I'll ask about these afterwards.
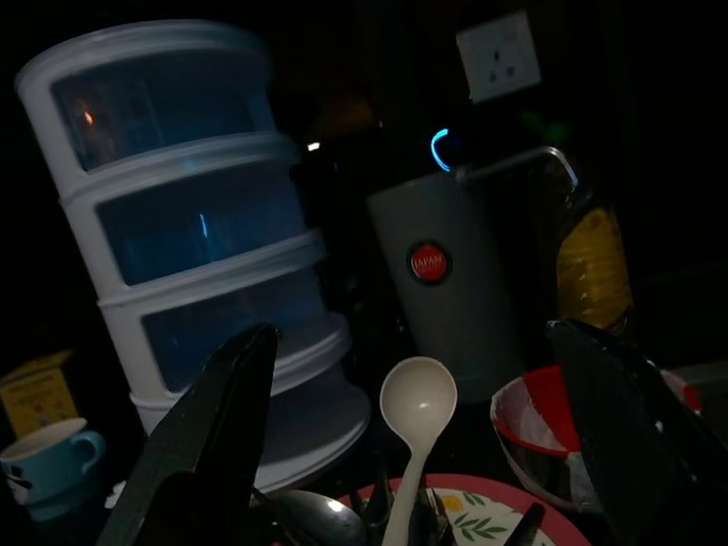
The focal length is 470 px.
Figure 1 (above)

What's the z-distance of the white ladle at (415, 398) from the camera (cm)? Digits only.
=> 43.6
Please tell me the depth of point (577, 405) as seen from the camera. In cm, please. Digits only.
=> 9.4
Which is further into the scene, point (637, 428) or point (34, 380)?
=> point (34, 380)
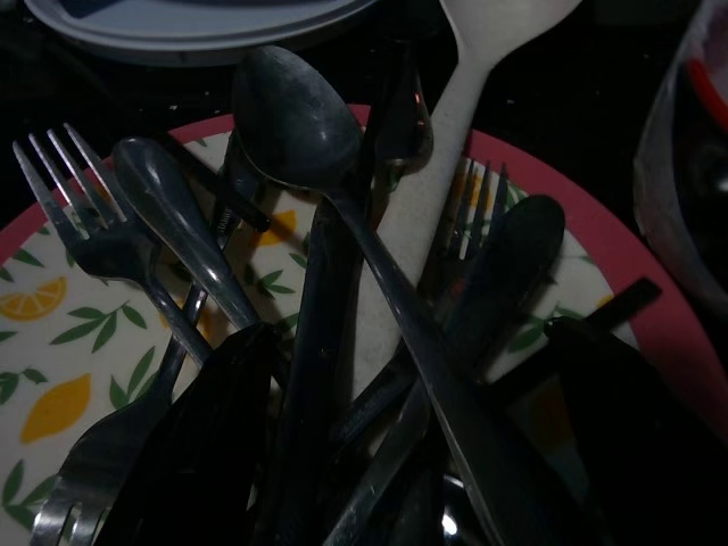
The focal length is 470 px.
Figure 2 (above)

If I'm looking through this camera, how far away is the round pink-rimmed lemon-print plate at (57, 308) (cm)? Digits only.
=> 13.3
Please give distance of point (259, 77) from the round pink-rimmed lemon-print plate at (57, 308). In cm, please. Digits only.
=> 9.6
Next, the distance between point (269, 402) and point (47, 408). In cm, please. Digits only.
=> 6.0
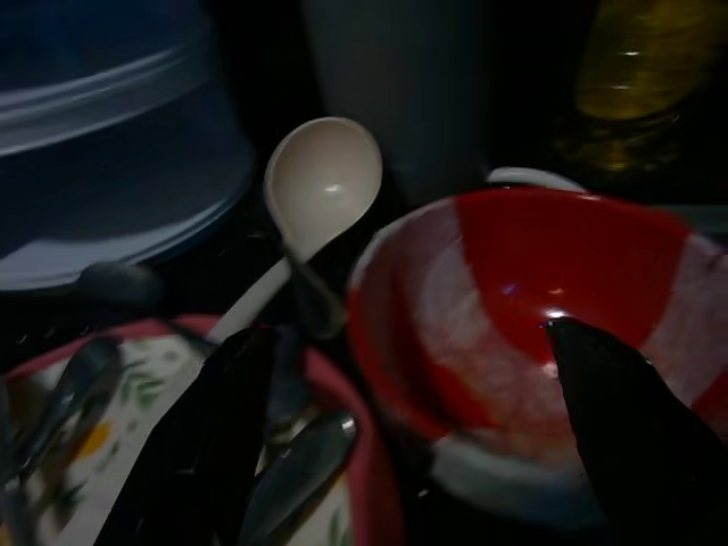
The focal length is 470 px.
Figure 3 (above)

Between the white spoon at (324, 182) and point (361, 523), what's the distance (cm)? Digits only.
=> 19.7
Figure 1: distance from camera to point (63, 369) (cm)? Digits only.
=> 57.2
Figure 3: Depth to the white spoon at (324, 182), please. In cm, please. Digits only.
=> 29.1
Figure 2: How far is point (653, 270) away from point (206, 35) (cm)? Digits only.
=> 20.9
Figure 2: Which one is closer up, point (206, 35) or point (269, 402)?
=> point (269, 402)
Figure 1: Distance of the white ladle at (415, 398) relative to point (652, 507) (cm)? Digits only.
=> 37.7
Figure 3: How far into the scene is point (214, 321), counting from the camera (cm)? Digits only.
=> 23.0
